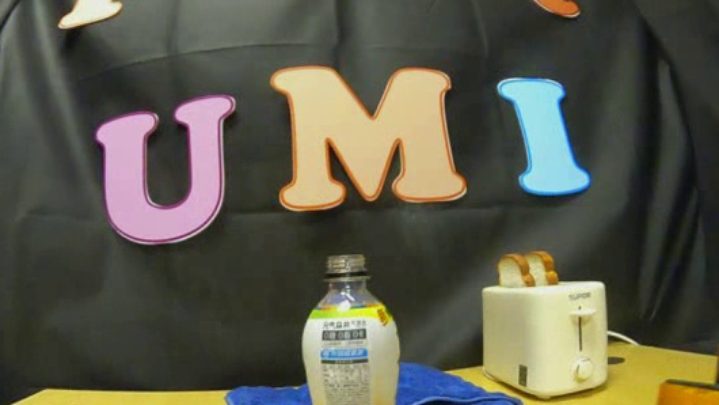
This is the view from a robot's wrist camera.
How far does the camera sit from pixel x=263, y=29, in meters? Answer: Around 0.811m.
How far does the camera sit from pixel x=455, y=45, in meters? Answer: Around 0.909m.
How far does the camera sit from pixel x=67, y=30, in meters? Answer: Around 0.727m.
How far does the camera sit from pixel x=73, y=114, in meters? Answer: Around 0.681m.
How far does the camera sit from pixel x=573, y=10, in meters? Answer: Around 1.025m.
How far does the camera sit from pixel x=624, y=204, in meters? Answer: Around 0.870m.
